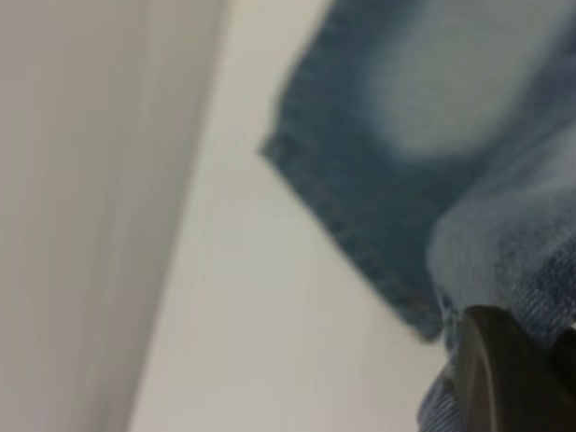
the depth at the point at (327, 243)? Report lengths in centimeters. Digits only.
40.1
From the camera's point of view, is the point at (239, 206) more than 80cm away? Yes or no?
No.
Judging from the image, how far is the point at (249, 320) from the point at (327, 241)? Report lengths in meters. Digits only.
0.097
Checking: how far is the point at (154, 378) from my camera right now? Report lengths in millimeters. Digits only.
519
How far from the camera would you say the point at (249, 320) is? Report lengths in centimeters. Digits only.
44.5
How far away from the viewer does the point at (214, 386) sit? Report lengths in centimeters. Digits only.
46.6
